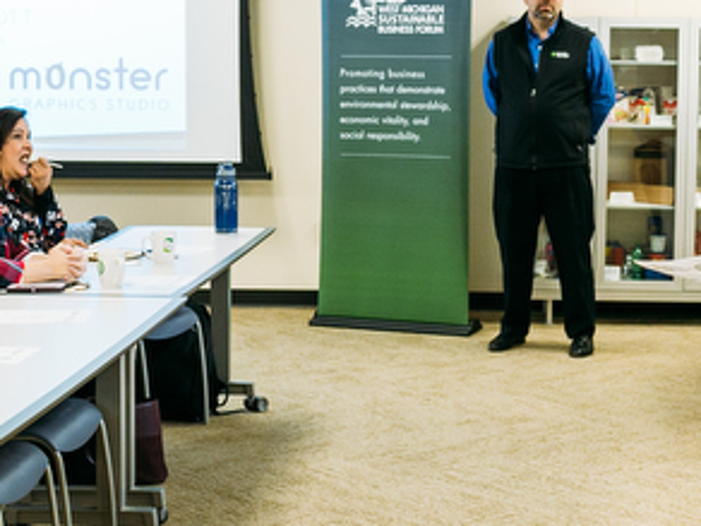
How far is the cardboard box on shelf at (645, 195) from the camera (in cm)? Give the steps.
Opposite edges: (608, 191), (673, 195)
Physical size ~ 36.8 cm
Size in the image = sqrt((673 - 608)**2 + (195 - 191)**2) = 65 px
Focal length ~ 1320 px
Distance = focal length * physical size / size in the image = 1320 * 36.8 / 65 = 747.3 cm
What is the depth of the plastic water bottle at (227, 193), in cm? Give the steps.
Opposite edges: (226, 162), (225, 233)
Physical size ~ 29.7 cm
Size in the image = sqrt((226 - 225)**2 + (233 - 162)**2) = 71 px
Distance = focal length * physical size / size in the image = 1320 * 29.7 / 71 = 552.2 cm
